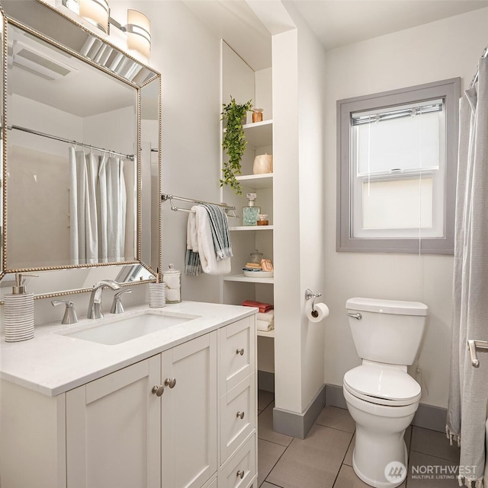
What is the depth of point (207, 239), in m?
1.892
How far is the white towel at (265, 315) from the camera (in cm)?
225.2
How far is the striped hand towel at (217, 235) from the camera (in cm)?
197.3
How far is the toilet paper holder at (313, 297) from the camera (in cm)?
212.1
